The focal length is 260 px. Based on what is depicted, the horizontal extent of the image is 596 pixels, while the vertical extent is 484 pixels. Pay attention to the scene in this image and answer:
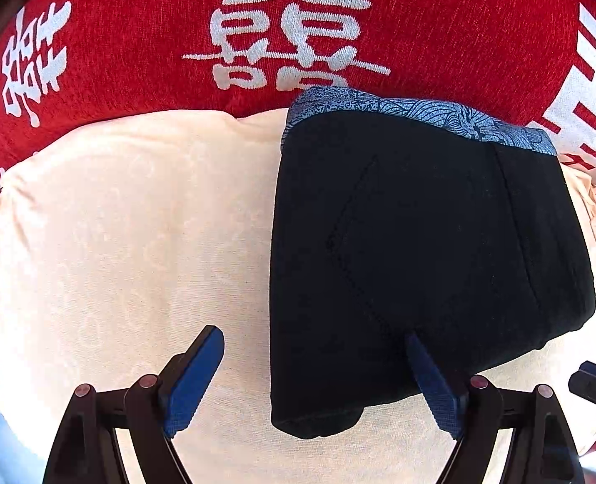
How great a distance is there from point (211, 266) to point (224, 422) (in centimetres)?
13.1

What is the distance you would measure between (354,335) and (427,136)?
13.0 cm

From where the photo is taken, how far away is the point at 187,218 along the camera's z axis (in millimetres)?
214

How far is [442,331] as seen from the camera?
0.341 feet

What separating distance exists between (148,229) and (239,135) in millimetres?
126

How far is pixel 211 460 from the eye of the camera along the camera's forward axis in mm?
150

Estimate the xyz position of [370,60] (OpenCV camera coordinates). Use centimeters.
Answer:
(5.9, -15.7, 17.3)

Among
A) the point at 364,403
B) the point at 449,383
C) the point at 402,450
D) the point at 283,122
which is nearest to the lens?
the point at 449,383

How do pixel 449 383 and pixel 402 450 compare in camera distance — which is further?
pixel 402 450

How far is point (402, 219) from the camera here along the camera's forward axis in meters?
0.12

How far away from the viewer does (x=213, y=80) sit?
0.21 metres

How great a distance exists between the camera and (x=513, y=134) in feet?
0.50

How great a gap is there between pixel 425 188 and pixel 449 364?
0.308 ft

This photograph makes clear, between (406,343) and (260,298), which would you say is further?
(260,298)

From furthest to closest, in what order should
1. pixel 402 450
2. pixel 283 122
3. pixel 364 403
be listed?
pixel 283 122 → pixel 402 450 → pixel 364 403

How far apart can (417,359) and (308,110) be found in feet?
0.50

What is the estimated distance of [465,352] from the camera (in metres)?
0.10

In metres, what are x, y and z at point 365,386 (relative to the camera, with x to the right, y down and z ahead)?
(0.029, 0.064, 0.097)

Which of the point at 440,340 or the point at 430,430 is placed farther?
the point at 430,430

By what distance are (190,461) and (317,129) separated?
0.933 ft

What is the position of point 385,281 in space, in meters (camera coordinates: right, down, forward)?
(0.040, 0.018, 0.112)

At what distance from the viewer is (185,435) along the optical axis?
6.28 inches

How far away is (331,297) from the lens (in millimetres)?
112
